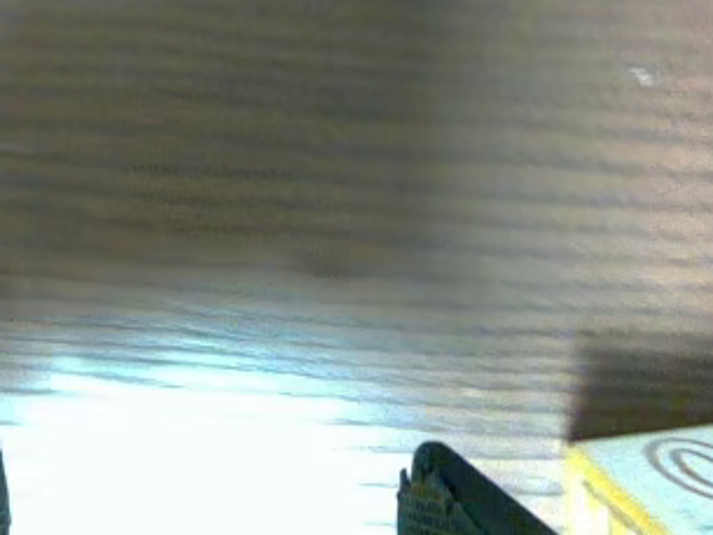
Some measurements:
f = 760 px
The distance from the camera to the point at [573, 407] is six inches.
The point at [431, 381] appears at a camera distance of five inches.
Between the point at [197, 68] and the point at [38, 482], the distance is three inches.
Looking through the camera, the point at [38, 482] is about five inches away.
The point at [197, 68] lies at roughly four inches from the camera.
